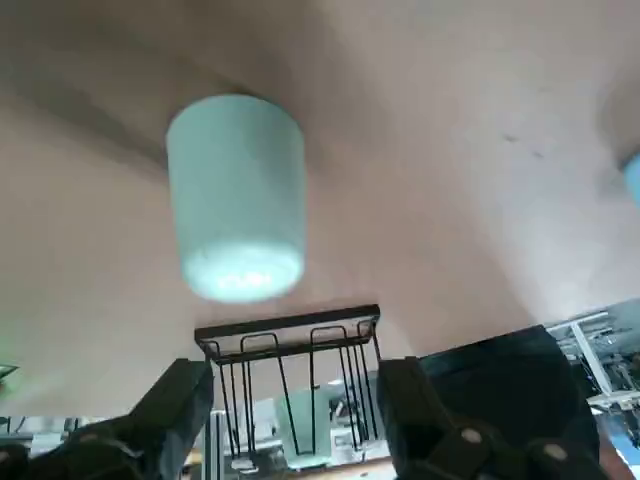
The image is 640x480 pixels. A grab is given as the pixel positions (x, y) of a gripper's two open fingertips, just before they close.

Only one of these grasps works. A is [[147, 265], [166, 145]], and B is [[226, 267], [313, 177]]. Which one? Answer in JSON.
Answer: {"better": "B", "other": "slips"}

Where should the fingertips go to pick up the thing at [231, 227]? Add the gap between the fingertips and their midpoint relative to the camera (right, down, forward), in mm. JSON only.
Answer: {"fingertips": [[149, 225], [328, 217]], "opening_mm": 82, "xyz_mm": [-38, -11, 180]}

